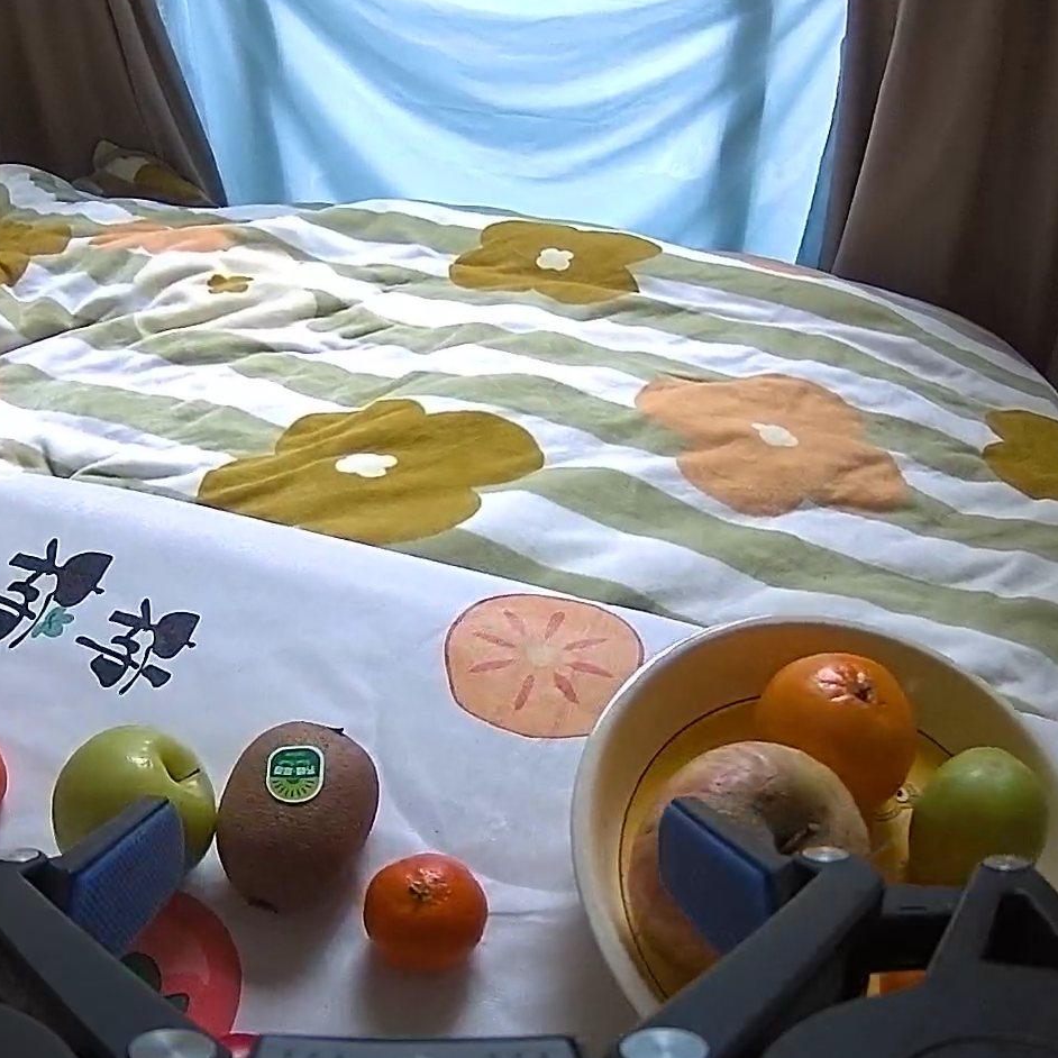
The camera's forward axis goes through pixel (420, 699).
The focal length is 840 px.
Estimate where the green apple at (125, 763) is relative to the camera in 3D, returning x, y, z in m with axes x right, y down, z forward. [-0.088, 0.046, 0.244]
Measured from the camera, what are the coordinates of the kiwi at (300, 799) along x right, y down, z forward? Please use m. [-0.034, 0.056, 0.250]
